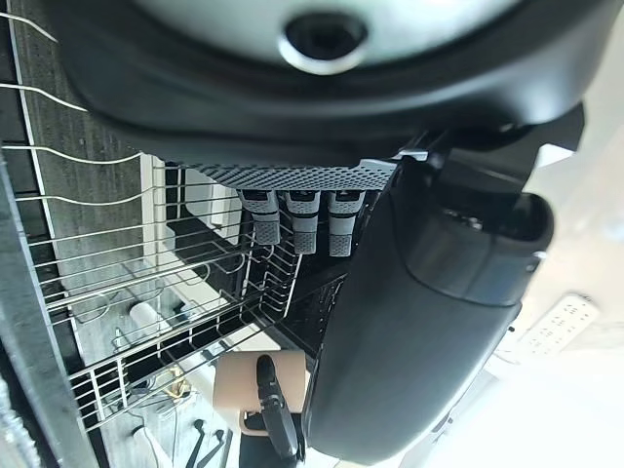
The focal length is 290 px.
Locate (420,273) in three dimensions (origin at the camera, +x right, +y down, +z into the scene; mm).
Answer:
(21, 6, 67)

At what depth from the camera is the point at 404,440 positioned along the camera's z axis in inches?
3.75

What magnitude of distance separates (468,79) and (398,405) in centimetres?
8.4

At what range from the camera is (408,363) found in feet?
0.268

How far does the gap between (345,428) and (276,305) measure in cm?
48.3

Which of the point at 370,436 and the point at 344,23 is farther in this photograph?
the point at 370,436

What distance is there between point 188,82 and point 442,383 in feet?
0.300

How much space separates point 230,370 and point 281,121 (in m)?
0.344

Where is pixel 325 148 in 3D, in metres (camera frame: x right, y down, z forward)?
(0.000, -0.021, 0.061)

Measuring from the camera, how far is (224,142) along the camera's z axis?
60 millimetres

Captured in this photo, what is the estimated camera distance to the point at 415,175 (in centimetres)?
6.4

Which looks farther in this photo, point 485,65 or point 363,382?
point 363,382

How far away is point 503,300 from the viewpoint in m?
0.067

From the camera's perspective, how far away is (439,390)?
0.083 metres

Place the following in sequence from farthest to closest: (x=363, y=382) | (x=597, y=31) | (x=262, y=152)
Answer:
(x=363, y=382)
(x=262, y=152)
(x=597, y=31)

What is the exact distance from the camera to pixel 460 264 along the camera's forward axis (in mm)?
63

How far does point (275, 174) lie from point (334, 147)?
39 millimetres

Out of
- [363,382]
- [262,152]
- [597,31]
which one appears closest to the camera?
[597,31]

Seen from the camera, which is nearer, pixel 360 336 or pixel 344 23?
pixel 344 23

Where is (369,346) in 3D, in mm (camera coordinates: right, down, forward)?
(12, 27, 83)

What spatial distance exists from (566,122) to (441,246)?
0.032m

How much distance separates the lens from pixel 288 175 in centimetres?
9.7

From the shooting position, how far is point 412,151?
0.063 m
